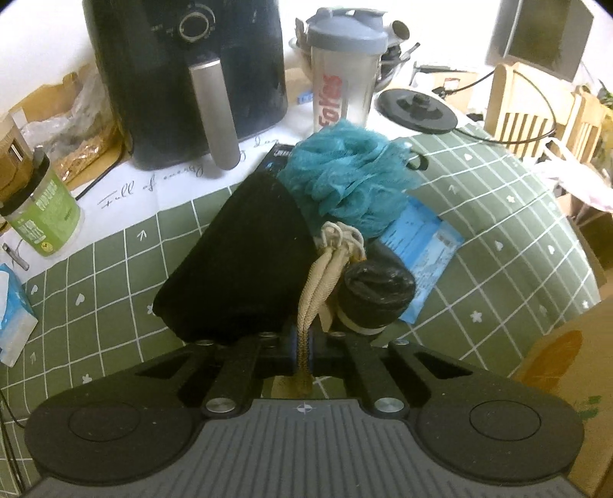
Suppose the blue packet located at column 425, row 248 and the tan drawstring pouch switched positions. On which side of the blue packet located at column 425, row 248 would the tan drawstring pouch then be, right or left? right
Which side of the tan drawstring pouch is the blue packet located at column 425, row 248 on, right or left? right
Suppose a depth-based mist overlay is applied to the picture. Which of the blue packet located at column 425, row 248 or the black roll would be hidden more by the mist? the blue packet
